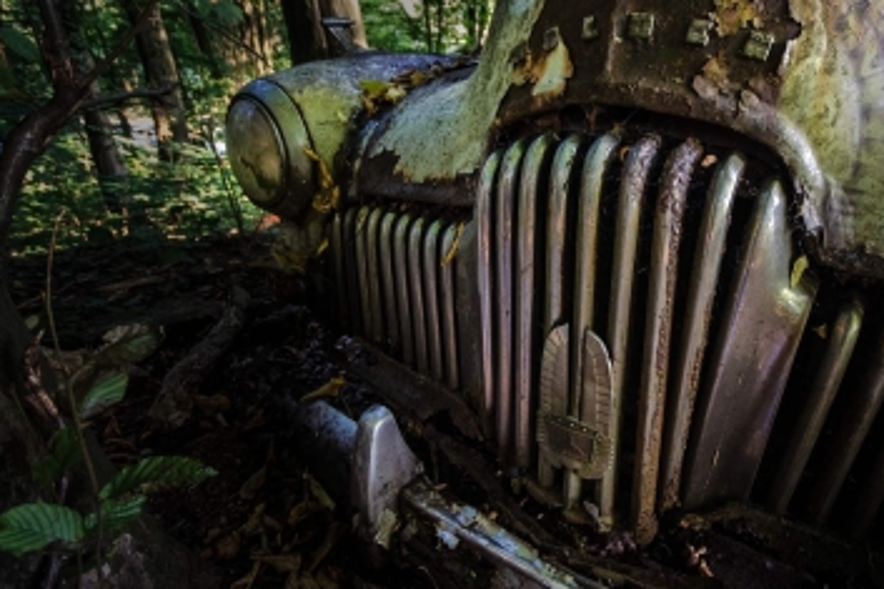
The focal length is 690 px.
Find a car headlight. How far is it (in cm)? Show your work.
Position in the image: (269, 149)
Edge pixels: (251, 83), (291, 216)
Span in the image = sqrt((291 - 251)**2 + (216 - 83)**2) = 139 px
Actual span ~ 20.0 cm
Distance from the camera = focal length * actual span / span in the image = 690 * 20.0 / 139 = 99.3 cm
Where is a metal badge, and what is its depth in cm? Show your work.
Position in the image: (589, 419)
Edge pixels: (567, 324), (582, 477)
Span in the image = sqrt((582 - 567)**2 + (477 - 324)**2) = 154 px
Actual span ~ 13.6 cm
Distance from the camera = focal length * actual span / span in the image = 690 * 13.6 / 154 = 60.9 cm
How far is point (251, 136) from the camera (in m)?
0.99
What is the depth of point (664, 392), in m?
0.57
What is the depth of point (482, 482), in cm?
69.6
